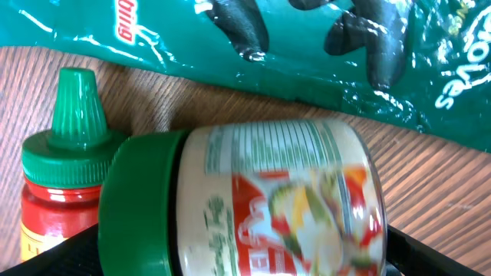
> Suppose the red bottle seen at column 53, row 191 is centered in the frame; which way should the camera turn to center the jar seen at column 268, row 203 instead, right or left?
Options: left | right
right
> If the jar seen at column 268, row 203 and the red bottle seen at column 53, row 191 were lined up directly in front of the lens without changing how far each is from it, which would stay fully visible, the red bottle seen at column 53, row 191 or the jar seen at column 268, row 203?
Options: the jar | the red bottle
the jar
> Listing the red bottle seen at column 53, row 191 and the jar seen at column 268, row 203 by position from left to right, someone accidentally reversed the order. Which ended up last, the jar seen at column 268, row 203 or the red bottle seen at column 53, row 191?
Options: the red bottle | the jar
the red bottle
